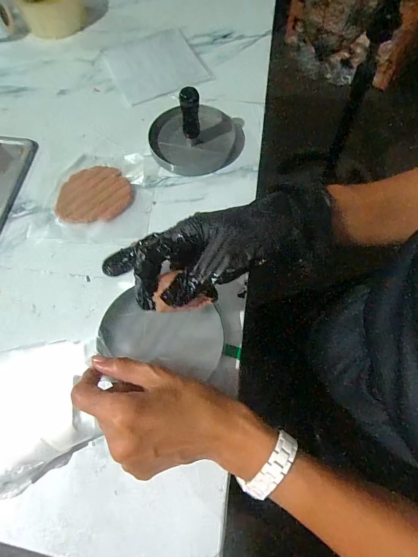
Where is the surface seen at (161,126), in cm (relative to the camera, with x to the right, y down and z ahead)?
(-6.2, -20.1, 42.8)

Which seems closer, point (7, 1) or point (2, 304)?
point (2, 304)

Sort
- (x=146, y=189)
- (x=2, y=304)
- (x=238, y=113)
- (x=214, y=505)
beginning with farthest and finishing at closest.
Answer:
(x=238, y=113)
(x=146, y=189)
(x=2, y=304)
(x=214, y=505)

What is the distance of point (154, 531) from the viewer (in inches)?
10.19

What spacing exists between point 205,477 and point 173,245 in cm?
19.8

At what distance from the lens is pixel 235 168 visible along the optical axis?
0.410m

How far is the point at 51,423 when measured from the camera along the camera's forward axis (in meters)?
0.271

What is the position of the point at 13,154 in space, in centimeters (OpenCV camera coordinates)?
(-25.4, -16.1, 42.1)

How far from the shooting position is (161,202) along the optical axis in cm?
38.7

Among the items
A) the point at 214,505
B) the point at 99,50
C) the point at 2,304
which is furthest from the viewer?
the point at 99,50

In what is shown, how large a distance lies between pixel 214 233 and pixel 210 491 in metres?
0.214

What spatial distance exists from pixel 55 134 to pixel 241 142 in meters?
0.247

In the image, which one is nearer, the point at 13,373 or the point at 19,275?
the point at 13,373

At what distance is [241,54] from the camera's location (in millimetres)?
506

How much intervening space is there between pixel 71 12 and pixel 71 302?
50.7cm

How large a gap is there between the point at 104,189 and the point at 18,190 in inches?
4.26

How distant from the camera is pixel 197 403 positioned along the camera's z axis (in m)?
0.239

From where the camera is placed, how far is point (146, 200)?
38.7cm

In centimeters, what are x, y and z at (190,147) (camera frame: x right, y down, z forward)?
(-2.4, -16.9, 42.0)

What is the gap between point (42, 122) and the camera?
0.440 metres

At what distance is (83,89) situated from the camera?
469 mm

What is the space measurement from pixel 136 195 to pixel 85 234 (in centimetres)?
7.5

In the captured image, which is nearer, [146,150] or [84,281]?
[84,281]
